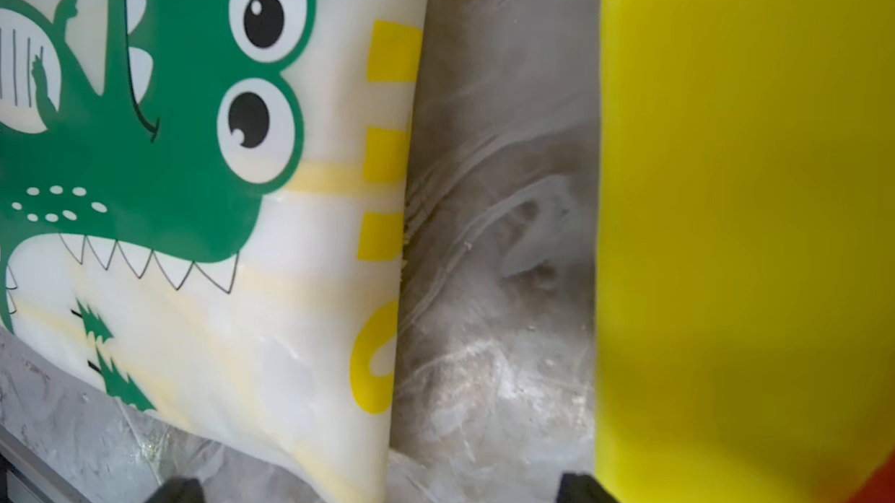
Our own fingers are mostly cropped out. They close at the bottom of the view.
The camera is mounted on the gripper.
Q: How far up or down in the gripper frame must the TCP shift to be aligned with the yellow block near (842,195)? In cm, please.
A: Up: 5.2 cm
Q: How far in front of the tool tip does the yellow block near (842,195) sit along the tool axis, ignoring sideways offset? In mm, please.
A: Approximately 21 mm
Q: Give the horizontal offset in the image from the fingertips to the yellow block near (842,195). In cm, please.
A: Right: 8.5 cm
